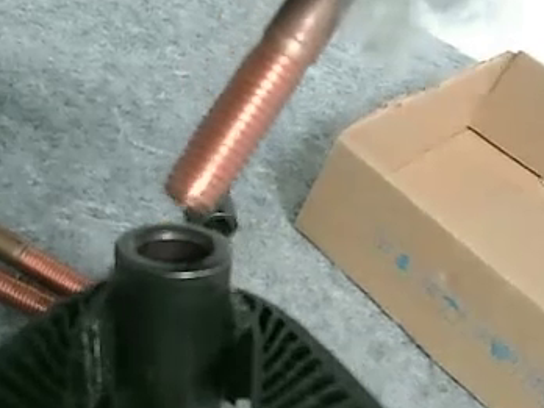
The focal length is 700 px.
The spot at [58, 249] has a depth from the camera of 25 cm.
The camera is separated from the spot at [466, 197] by 35 cm.
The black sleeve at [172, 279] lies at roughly 11 cm from the camera.
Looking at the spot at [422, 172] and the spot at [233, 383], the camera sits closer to the spot at [233, 383].
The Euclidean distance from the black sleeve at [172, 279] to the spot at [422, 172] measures 26 cm.
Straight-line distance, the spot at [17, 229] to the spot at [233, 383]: 16 cm.
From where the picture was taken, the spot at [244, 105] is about 11 cm away.
